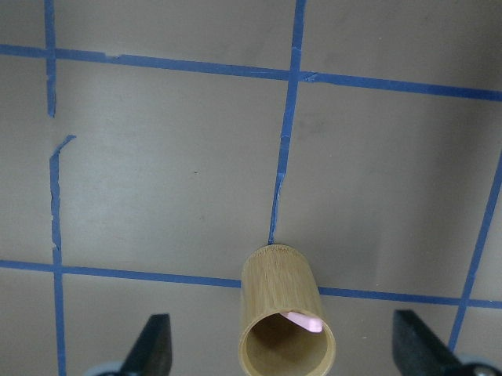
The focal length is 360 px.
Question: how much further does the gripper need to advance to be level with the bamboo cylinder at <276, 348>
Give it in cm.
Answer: About 18.4cm.

